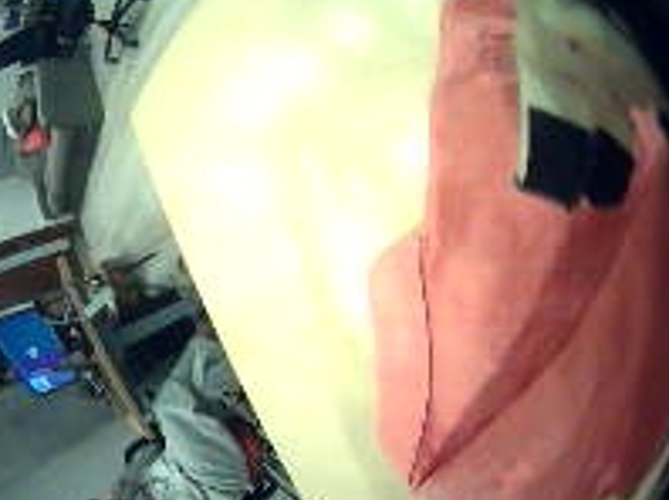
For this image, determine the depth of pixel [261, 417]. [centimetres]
27.8 cm
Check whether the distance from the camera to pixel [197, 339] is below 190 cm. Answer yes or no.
yes
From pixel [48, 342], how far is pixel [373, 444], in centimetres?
171.3 cm
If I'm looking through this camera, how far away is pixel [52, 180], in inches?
62.8 in
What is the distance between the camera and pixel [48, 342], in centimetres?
74.0 cm
